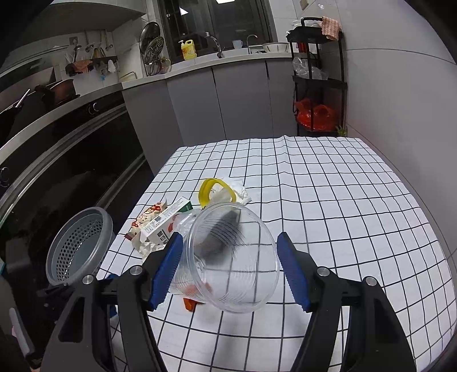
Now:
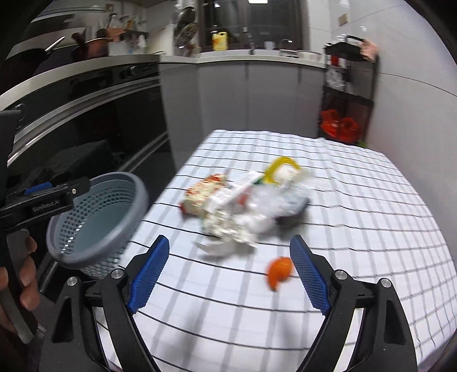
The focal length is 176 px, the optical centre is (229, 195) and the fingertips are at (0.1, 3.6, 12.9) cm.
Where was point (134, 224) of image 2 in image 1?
[102, 254]
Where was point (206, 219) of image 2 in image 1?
[139, 251]
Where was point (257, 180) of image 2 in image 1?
[184, 207]
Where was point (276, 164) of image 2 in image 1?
[205, 186]
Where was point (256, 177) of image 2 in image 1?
[184, 203]
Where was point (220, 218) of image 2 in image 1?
[149, 249]
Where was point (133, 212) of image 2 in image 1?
[100, 243]
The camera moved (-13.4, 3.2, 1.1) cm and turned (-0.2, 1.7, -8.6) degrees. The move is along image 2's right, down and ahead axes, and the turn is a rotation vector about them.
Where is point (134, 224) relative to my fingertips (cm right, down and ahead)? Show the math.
Same point in image 1: (102, 254)
Lens distortion: too large to triangulate
Depth ≈ 26.4 cm
Right of the camera ≈ -16.2 cm
Down from the camera ≈ 5.0 cm
From the fingertips = (right, down, depth) − fingertips = (-16.2, 5.0, 26.4) − (0.1, 3.6, 12.9) = (-16.3, 1.4, 13.5) cm
Between the fingers? no
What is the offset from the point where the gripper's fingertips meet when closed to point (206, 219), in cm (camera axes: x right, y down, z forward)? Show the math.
Same point in image 1: (139, 251)
Lens distortion: too large to triangulate
Depth ≈ 23.8 cm
Right of the camera = (x − centre x) × depth ÷ focal length = (206 − 229) × 23.8 ÷ 176 = -3.1 cm
Down from the camera = (y − centre y) × depth ÷ focal length = (219 − 195) × 23.8 ÷ 176 = 3.2 cm
From the fingertips = (right, down, depth) − fingertips = (-3.1, 3.2, 23.8) − (0.1, 3.6, 12.9) = (-3.2, -0.4, 10.9) cm
Between the fingers? no
